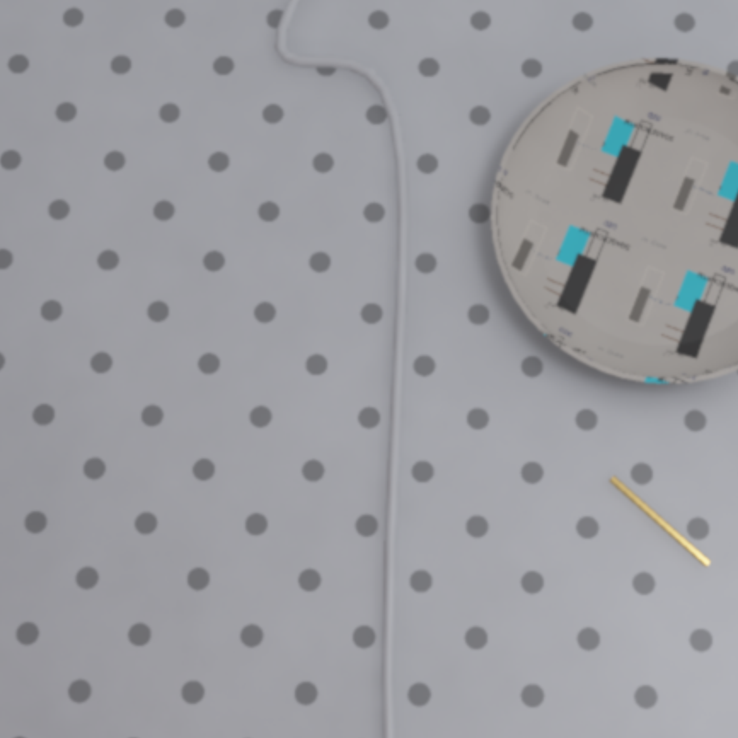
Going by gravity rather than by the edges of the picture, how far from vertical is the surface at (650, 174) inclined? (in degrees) 90 degrees
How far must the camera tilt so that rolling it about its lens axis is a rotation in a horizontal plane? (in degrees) 15 degrees
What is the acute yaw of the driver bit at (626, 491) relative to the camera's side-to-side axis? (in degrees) 43 degrees
